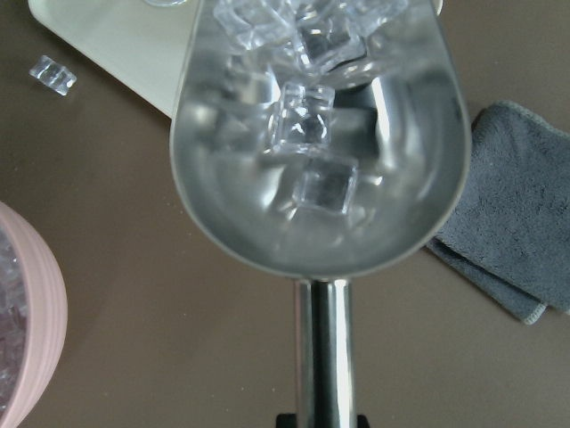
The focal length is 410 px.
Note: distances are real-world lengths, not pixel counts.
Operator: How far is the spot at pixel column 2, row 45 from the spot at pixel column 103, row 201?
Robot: Around 0.177 m.
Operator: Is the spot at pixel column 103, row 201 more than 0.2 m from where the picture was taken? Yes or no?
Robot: Yes.
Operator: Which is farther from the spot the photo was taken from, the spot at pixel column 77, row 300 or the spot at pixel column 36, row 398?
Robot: The spot at pixel column 77, row 300.
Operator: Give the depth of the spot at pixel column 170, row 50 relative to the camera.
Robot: Around 0.350 m.
